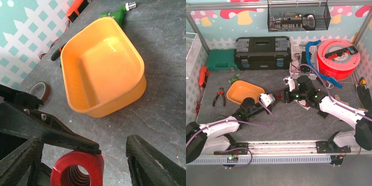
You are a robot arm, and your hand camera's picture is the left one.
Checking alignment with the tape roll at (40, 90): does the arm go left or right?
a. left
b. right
a. left
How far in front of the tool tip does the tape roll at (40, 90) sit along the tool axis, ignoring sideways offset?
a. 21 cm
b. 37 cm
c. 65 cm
b. 37 cm
